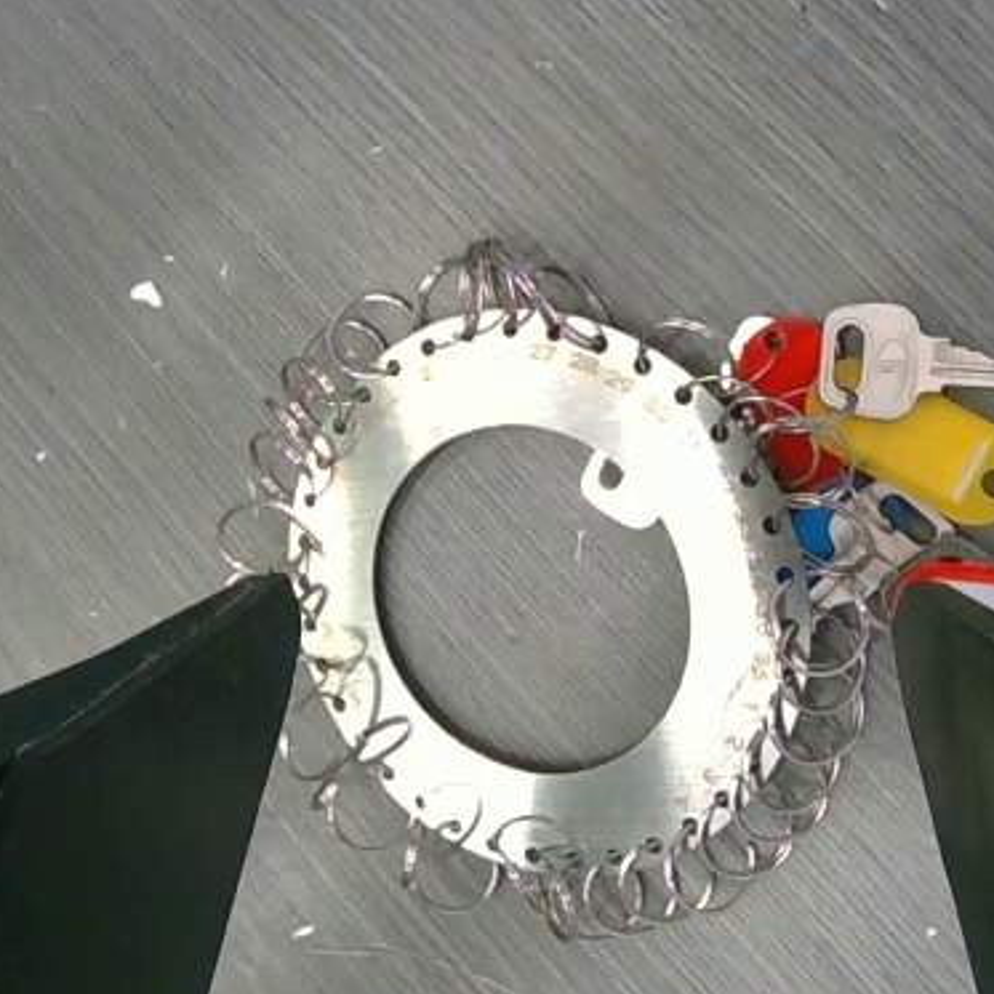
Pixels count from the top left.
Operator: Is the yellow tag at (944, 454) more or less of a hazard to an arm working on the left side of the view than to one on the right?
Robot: less
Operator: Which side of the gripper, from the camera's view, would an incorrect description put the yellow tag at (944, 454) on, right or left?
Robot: left
